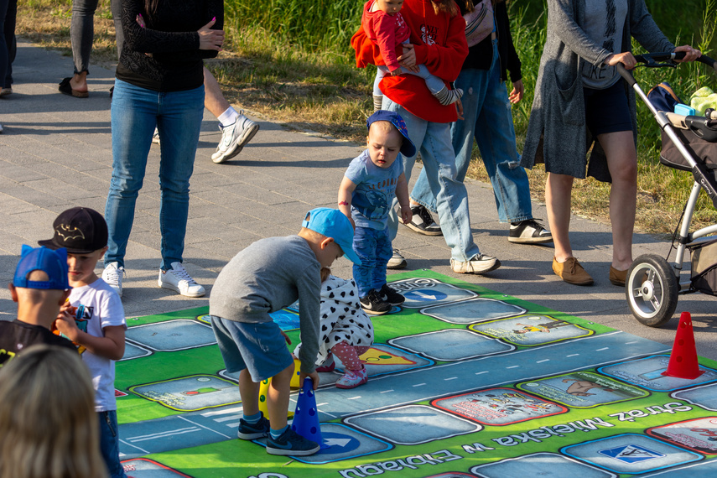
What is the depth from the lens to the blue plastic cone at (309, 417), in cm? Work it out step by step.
Edge pixels: (308, 377), (320, 448)
Physical span across the view: about 28.9 cm
Span in pixels = sqrt((320 - 308)^2 + (448 - 377)^2) = 72 px
Focal length: about 1940 px
Distance from the camera = focal length * physical span / span in pixels = 1940 * 28.9 / 72 = 778.7 cm
